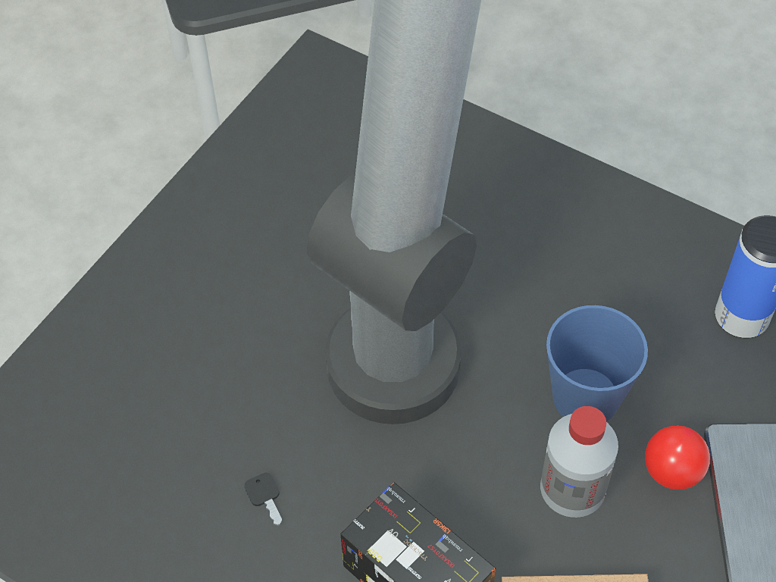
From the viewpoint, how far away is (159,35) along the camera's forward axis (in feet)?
8.821

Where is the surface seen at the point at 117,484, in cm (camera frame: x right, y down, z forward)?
(-24.6, 17.6, 122.5)

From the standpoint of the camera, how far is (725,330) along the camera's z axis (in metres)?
1.304

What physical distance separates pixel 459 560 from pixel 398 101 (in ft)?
1.266

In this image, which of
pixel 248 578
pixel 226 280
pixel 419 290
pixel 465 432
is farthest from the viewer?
pixel 226 280

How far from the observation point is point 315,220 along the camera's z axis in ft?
3.643

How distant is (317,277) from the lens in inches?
53.21

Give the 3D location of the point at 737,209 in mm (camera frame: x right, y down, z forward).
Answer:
(630, -147, 2429)

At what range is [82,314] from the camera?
4.364 feet

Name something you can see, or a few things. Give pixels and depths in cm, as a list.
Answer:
- cup (594, 358): 127.1 cm
- bottle (578, 462): 112.9 cm

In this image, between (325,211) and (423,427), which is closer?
(325,211)

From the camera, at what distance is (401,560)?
1.106m

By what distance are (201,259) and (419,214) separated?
1.247ft

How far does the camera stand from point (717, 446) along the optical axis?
1.227 metres

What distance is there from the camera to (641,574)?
44.96 inches

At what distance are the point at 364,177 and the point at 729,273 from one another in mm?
407

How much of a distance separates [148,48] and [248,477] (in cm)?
162.0

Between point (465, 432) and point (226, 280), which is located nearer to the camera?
point (465, 432)
